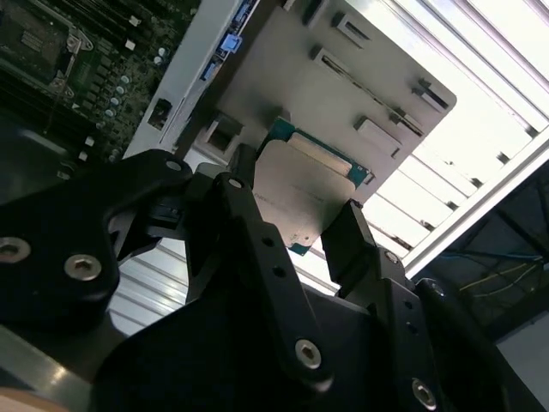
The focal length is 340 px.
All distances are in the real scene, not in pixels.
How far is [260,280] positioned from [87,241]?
0.036 m

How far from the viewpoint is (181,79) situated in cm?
20.3

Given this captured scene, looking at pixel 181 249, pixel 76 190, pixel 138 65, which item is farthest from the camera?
pixel 181 249

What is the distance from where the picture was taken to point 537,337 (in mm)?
1206

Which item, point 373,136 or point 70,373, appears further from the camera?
point 373,136

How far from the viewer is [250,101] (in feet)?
1.208

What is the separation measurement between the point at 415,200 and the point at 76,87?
0.413 metres

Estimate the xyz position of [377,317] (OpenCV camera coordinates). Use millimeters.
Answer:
(28, 30, 90)

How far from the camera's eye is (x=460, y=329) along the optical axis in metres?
0.097

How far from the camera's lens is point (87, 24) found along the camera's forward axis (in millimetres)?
323

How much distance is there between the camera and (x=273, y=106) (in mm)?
371

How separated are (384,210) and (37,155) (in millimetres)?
409

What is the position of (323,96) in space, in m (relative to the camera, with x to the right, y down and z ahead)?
(0.054, -0.116, 0.365)

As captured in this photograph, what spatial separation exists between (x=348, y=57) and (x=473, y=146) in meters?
0.187

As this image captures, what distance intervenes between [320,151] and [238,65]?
25.3 cm

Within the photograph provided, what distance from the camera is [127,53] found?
1.102 ft

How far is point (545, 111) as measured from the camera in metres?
0.377

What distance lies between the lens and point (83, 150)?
0.374 metres

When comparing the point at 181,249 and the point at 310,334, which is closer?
the point at 310,334

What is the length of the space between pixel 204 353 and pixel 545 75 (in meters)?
0.456

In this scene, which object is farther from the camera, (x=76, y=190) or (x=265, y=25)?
(x=265, y=25)

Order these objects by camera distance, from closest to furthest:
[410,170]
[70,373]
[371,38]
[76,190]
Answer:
[70,373], [76,190], [371,38], [410,170]

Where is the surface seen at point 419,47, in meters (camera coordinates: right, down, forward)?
(0.151, -0.162, 0.347)
